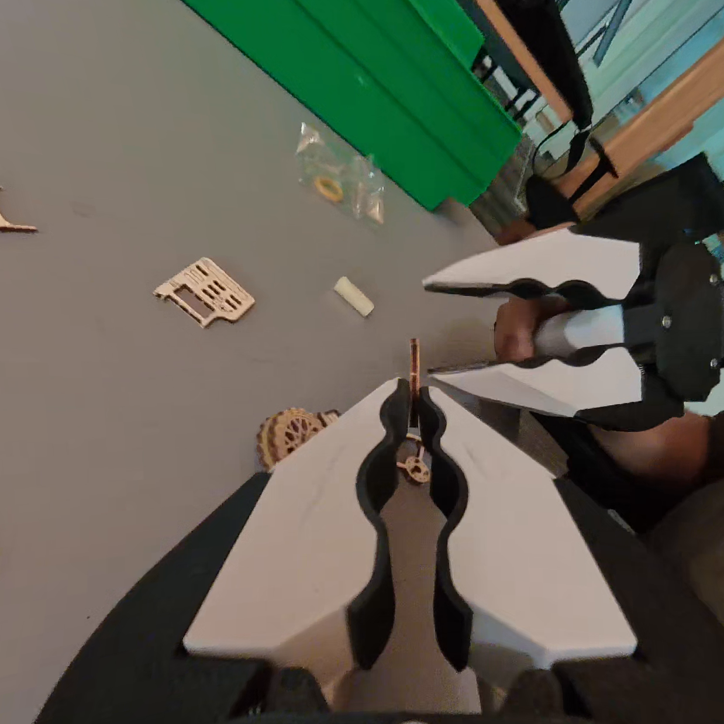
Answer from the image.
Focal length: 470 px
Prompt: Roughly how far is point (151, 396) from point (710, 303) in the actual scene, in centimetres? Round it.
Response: 25

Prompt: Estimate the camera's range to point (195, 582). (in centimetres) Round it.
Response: 7

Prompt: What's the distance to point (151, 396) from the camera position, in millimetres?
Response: 181

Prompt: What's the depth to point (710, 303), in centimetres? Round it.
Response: 21

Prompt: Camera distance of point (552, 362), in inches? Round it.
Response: 7

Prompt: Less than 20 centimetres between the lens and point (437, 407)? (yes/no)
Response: yes

